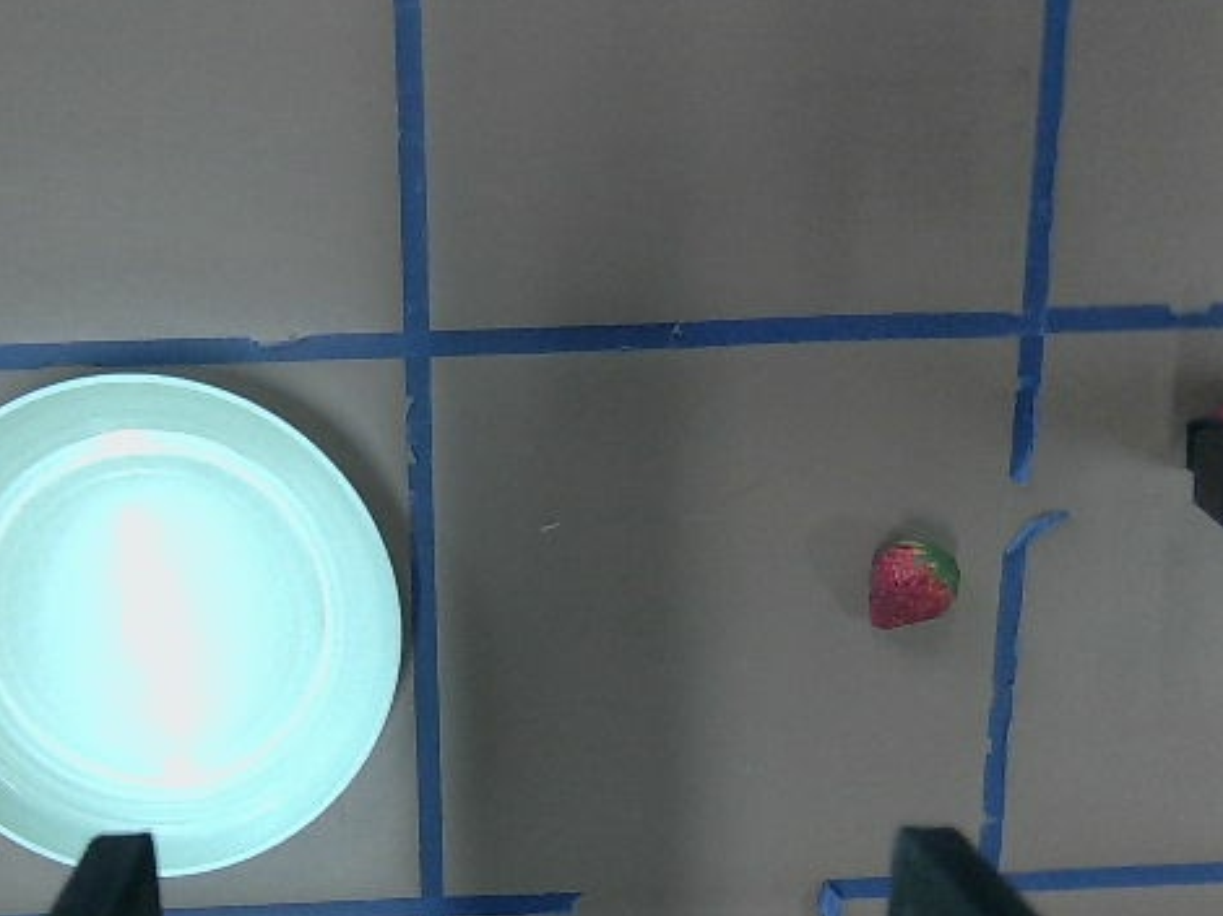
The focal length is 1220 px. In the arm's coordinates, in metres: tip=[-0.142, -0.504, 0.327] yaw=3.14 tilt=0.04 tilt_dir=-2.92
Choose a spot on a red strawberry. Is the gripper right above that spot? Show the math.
Red strawberry: at (914, 576)
Going straight down, the gripper lands at: (447, 503)
Error right in the image ≈ 0.177 m
Error up in the image ≈ -0.029 m
Image right, in the arm's axes = (cos(yaw), sin(yaw)) = (cos(3.14), sin(3.14)) = (-1.000, 0.002)
Image up, in the arm's axes = (-sin(yaw), cos(yaw)) = (-0.002, -1.000)
Move = error right * image right + error up * image up = 0.177 * (-1.000, 0.002) + (-0.029) * (-0.002, -1.000) = (-0.177, 0.029) m
Target = tip + move = (-0.142, -0.504) + (-0.177, 0.029) = (-0.319, -0.475) m
Length of the move = sqrt((-0.177)^2 + 0.029^2) = 0.179 m
Lined up (within 0.02 m)? 0.179 >= 0.02, so no
